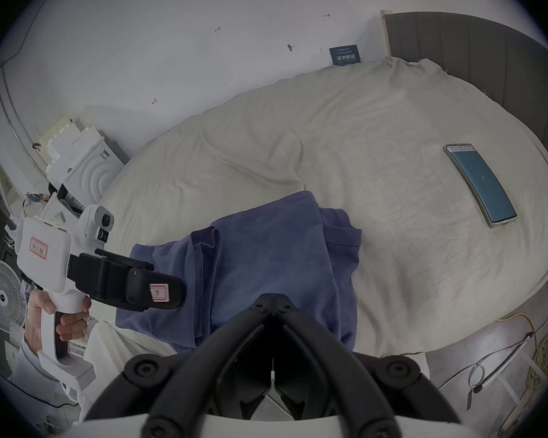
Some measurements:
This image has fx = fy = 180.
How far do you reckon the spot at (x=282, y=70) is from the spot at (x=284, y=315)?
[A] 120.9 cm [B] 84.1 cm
[A]
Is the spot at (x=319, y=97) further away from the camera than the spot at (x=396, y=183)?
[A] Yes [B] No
[A]
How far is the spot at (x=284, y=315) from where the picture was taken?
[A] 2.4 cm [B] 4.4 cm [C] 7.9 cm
[C]
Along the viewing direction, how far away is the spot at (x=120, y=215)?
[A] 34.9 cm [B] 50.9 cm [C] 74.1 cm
[B]
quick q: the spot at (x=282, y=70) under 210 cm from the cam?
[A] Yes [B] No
[A]
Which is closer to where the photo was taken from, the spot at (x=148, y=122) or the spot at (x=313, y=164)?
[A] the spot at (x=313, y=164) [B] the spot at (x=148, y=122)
[A]
